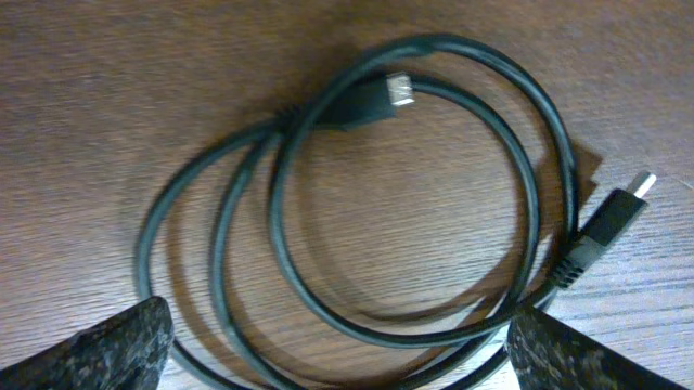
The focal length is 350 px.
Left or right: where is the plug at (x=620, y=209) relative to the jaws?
right
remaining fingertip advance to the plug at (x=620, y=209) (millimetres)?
about 46 millimetres
